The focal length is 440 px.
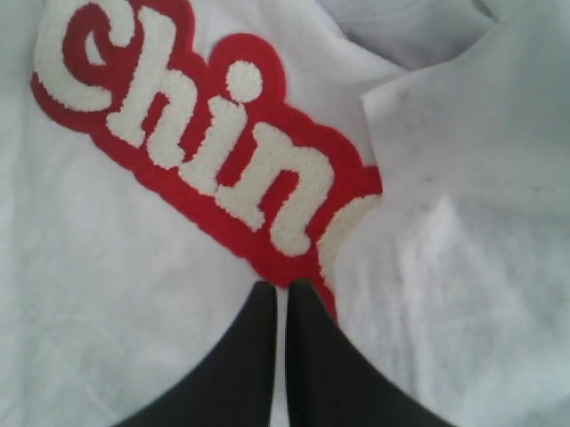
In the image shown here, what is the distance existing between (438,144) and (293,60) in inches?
2.94

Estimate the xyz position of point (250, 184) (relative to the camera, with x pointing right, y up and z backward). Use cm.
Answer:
(-1.5, 0.4, -19.4)

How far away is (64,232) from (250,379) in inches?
7.42

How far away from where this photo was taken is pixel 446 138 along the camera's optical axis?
6.44 inches

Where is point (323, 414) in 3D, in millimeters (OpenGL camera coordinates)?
(6, -31, -62)

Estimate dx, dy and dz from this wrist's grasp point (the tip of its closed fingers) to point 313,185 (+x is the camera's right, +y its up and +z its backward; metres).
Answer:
(0.013, 0.035, -0.065)

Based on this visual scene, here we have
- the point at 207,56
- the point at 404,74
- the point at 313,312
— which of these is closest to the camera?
the point at 313,312

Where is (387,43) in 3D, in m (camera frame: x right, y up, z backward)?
(0.043, 0.062, -0.183)

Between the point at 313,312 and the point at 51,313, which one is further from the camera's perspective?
the point at 51,313

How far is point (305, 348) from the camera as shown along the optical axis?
83mm

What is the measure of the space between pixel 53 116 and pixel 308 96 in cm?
14.4

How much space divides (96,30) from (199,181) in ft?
0.351

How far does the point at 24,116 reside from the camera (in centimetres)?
24.3

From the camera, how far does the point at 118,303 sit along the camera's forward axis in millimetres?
206

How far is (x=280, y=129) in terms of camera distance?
19.6cm

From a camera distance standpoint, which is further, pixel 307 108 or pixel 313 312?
pixel 307 108

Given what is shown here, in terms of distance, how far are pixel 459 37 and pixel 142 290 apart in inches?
6.75

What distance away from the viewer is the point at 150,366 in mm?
195

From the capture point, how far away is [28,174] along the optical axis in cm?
23.8

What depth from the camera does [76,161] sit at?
23.0 centimetres

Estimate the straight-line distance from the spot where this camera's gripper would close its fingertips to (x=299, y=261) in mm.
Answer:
61

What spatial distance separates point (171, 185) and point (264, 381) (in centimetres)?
15.0

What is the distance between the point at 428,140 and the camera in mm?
167

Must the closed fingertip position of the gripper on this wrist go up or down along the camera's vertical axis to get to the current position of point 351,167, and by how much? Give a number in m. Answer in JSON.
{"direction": "up", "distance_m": 0.042}

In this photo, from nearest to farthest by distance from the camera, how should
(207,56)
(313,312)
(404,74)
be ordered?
(313,312) < (404,74) < (207,56)

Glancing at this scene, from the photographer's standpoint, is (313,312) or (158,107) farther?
(158,107)

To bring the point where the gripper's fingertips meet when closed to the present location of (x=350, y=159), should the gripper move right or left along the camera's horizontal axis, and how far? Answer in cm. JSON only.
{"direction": "right", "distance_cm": 2.8}
